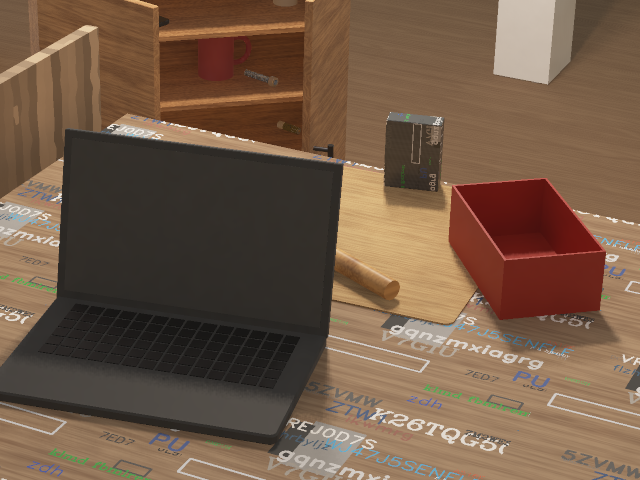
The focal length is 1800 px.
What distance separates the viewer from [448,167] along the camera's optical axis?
13.270ft

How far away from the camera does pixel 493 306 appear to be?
2.07 m

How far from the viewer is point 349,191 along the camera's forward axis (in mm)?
2344

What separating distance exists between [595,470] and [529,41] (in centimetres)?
279.0

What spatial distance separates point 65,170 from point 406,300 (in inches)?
16.47

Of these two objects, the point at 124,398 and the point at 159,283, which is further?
the point at 159,283

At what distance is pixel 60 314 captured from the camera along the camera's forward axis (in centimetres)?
201.5

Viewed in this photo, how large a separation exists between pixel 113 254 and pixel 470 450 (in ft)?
1.58

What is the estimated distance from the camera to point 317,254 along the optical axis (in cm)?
196.8

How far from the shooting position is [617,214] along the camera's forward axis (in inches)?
151.59

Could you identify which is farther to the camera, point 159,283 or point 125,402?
point 159,283

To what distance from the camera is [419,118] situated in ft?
7.63

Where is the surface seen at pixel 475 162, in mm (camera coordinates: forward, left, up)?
(4073, -352, 175)

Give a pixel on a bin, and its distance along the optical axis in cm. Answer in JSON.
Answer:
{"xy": [526, 233], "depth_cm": 224.1}

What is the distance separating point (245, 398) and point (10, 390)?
24.4 cm

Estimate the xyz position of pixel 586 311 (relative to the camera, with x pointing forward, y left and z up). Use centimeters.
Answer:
(207.2, -30.7, -8.2)

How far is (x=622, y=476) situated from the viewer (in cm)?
177.9
